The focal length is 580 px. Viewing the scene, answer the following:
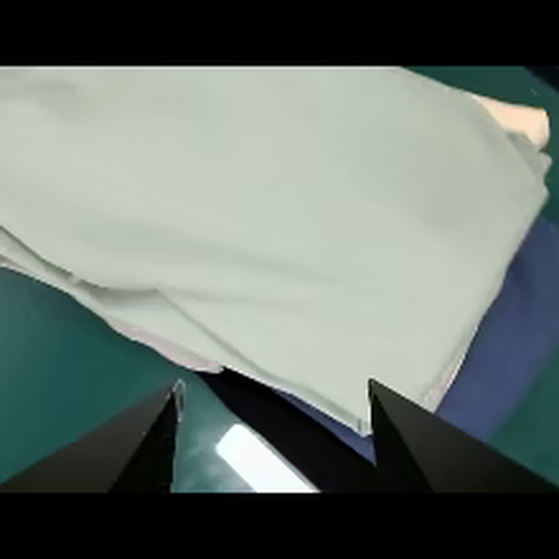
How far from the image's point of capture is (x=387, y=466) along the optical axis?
14.6 centimetres

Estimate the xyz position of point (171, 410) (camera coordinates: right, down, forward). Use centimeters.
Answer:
(-2.9, 3.5, 15.1)

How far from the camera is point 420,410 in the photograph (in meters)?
0.14

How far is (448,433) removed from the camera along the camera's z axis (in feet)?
0.42

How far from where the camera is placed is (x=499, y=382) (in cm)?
39.0

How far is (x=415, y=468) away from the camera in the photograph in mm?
124

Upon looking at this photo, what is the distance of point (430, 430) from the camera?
129 millimetres

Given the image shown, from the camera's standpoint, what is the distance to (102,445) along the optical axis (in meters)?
0.12

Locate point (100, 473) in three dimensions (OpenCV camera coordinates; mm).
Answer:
(-34, 37, 108)

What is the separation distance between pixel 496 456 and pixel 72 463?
0.276 ft

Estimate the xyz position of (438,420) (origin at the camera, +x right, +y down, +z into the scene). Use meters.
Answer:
(0.036, 0.032, 0.135)

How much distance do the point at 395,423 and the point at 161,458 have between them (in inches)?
2.30

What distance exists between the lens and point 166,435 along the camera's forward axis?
0.483 ft

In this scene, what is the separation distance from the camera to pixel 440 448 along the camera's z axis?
0.392 feet

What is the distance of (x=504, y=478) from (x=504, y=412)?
0.30 m
